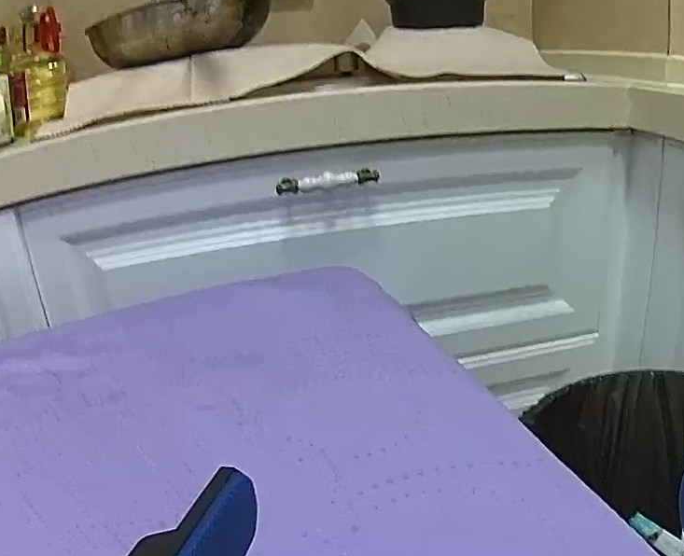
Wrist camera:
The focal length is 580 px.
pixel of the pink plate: Not in frame.
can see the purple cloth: Yes.
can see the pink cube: No.
